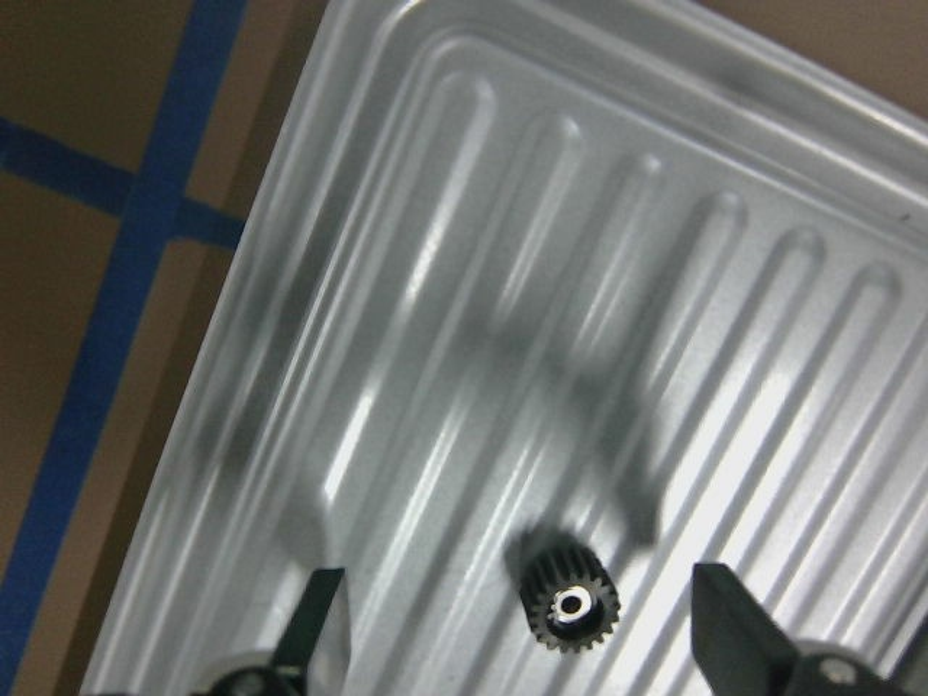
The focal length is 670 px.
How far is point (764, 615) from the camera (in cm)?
12.3
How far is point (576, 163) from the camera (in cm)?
14.3
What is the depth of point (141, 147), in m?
0.138
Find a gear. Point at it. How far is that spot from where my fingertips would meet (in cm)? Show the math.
Where the fingertips would meet: pixel (516, 590), depth ~ 16.0 cm
Gear: pixel (569, 593), depth ~ 15.3 cm
Forward = object depth - fingertip depth = 15.3 - 16.0 = -0.7 cm
Right of the fingertips ~ 1.1 cm
Down from the fingertips ~ -0.2 cm
Distance = sqrt(forward**2 + right**2 + down**2) = sqrt((-0.7)**2 + 1.1**2 + (-0.2)**2) = 1.3 cm
